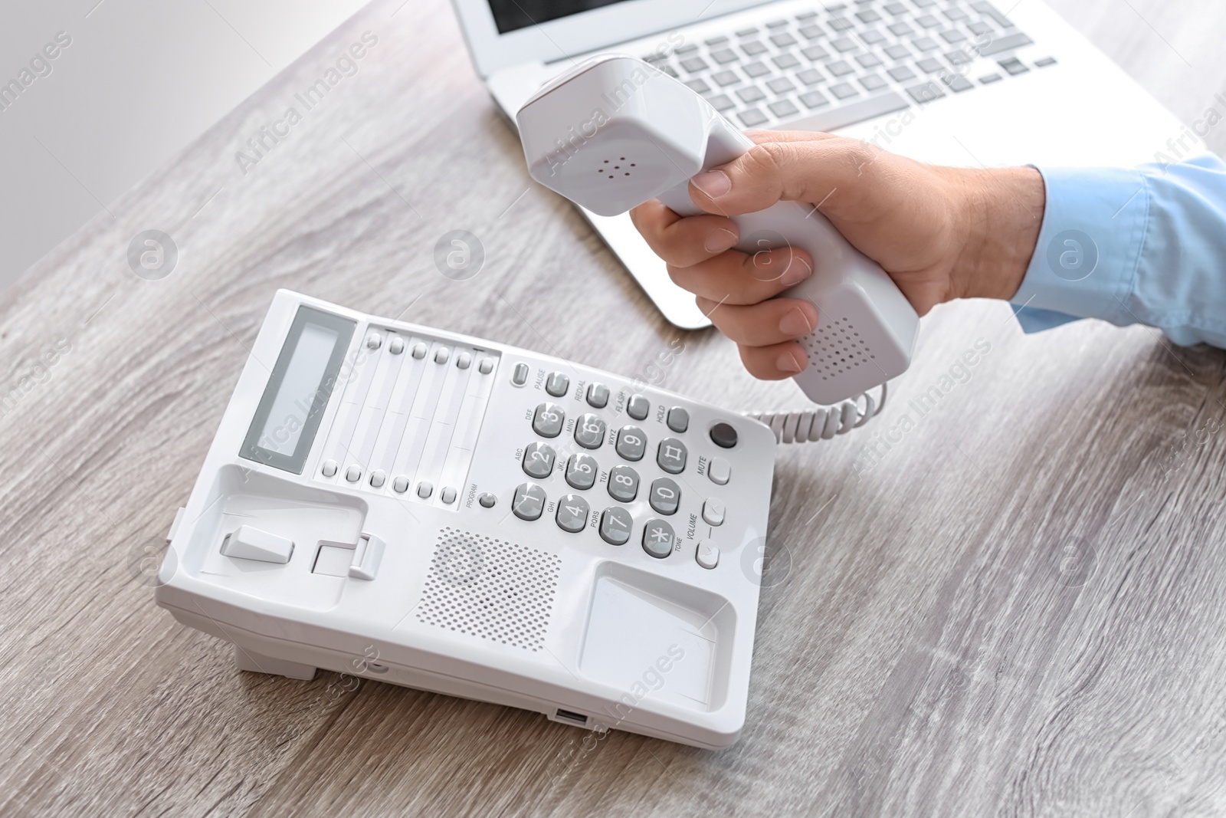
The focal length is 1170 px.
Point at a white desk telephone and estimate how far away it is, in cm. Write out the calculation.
Position in the image: (499, 511)
Edges: (175, 523), (873, 413)
Size in pixels = √((873 - 175)² + (523 - 413)²) = 707 px
Actual size ≈ 30.0 cm
Depth = focal length · actual size / size in pixels = 1170 · 30.0 / 707 = 49.6 cm
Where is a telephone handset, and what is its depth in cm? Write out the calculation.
Position in the image: (660, 155)
Edges: (553, 81), (910, 361)
Size in pixels = √((910 - 553)² + (361 - 81)²) = 454 px
Actual size ≈ 19.1 cm
Depth = focal length · actual size / size in pixels = 1170 · 19.1 / 454 = 49.2 cm
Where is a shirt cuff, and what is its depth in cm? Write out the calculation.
Position in the image: (1085, 248)
Edges: (1050, 327), (1116, 168)
Size in pixels = √((1116 - 1050)² + (327 - 168)²) = 172 px
Actual size ≈ 8.8 cm
Depth = focal length · actual size / size in pixels = 1170 · 8.8 / 172 = 59.9 cm
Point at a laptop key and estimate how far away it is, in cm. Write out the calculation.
Position in the image: (851, 112)
Edges: (788, 125), (905, 100)
Size in pixels = √((905 - 788)² + (125 - 100)²) = 120 px
Actual size ≈ 6.9 cm
Depth = focal length · actual size / size in pixels = 1170 · 6.9 / 120 = 67.3 cm
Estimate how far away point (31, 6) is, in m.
0.757
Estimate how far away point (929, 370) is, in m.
0.603
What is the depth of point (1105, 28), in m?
0.765
